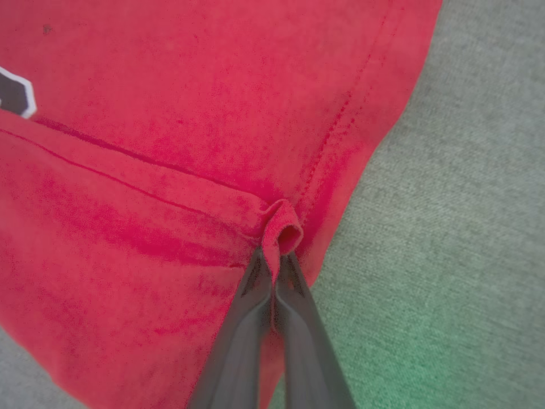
> Could you work out the distance between pixel (x=33, y=79) and pixel (x=439, y=108)? Measure in centimeters. A rough figure will do.
17 centimeters
> depth from camera for pixel (x=191, y=337)
Measure in centimeters. A rough figure will do.
10 centimeters
> Compute the depth of pixel (x=33, y=79) in camera coordinates. Measure in centimeters. A rough figure will do.
12 centimeters
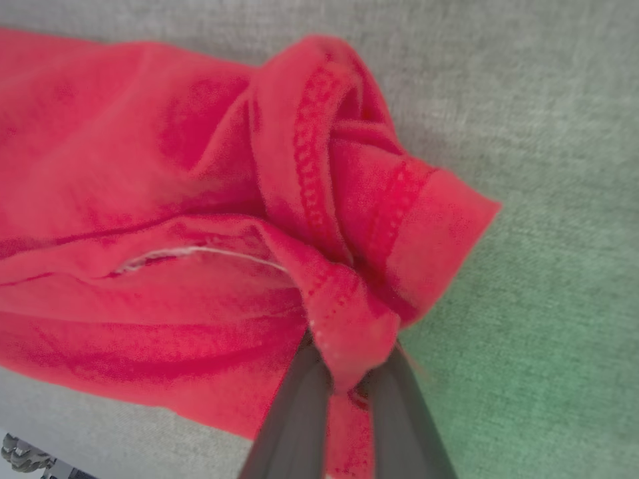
> Could you work out the distance between pixel (x=440, y=332) and pixel (x=167, y=38)? Measure in centimeters. A rough figure will do.
11 centimeters
> depth from camera for pixel (x=440, y=332)
Measure in centimeters. A rough figure will do.
9 centimeters
> Compute the depth of pixel (x=224, y=44) in camera coordinates. Measure in centimeters. A rough figure will do.
9 centimeters
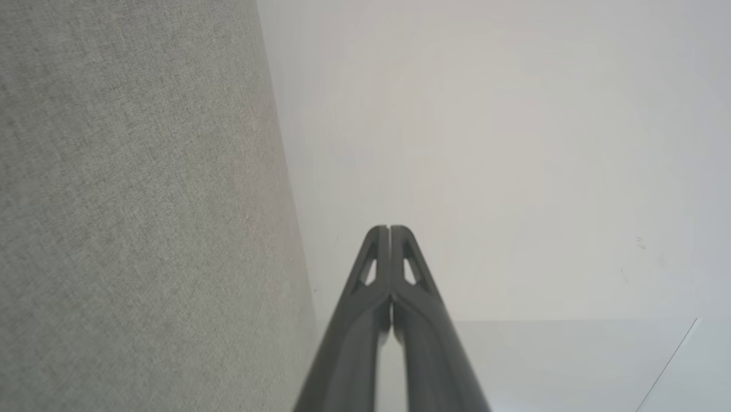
> Could you work out the distance between pixel (x=168, y=5) and pixel (x=238, y=366)? Measure in centimeters. A rough figure will do.
25 centimeters
> depth from camera for pixel (x=95, y=298)
Measure in centimeters. A rough figure will do.
17 centimeters
> Compute the depth of pixel (x=46, y=165) in camera coordinates. Measure in centimeters. A rough figure will do.
14 centimeters
